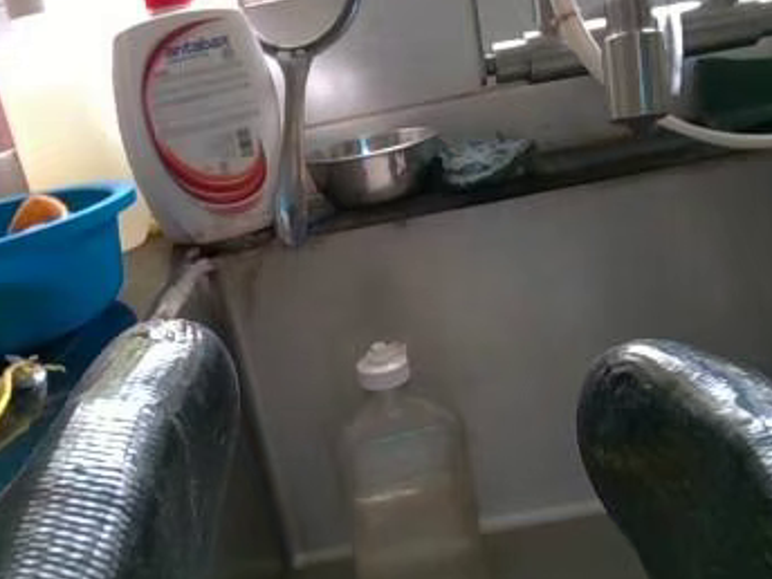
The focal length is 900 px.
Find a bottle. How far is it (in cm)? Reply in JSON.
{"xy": [405, 454], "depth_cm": 50.8}
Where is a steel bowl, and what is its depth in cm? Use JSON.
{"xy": [364, 171], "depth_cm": 52.9}
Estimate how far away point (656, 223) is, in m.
0.536
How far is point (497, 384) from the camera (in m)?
0.572
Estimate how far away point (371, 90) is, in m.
0.561
